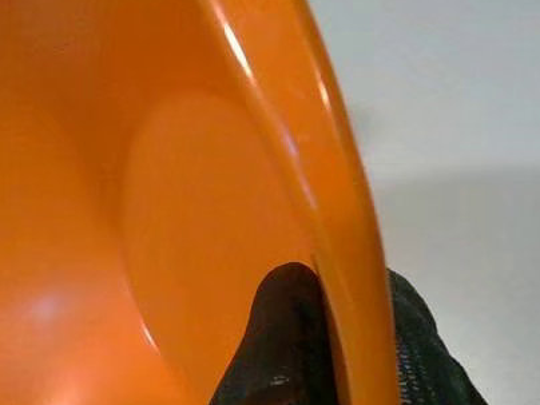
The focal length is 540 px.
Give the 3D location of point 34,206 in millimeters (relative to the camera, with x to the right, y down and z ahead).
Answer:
(-74, 2, 174)

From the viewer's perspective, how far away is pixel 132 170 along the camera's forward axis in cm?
16.0

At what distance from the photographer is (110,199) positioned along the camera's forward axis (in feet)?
0.562

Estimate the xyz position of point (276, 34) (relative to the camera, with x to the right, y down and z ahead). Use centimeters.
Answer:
(0.1, -1.8, 5.9)

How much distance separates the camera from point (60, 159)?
0.168 m

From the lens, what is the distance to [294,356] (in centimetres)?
6.3

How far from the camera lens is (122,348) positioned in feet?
0.591

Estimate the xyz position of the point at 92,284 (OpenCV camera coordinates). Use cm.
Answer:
(-5.9, 2.7, 18.1)

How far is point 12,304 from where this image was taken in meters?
0.181

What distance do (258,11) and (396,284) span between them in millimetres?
41

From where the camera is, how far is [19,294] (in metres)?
0.181

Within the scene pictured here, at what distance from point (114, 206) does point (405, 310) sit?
0.398ft

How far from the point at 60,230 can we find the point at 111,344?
41 mm

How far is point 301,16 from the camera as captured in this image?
0.060m

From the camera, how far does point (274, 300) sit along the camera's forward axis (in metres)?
0.075
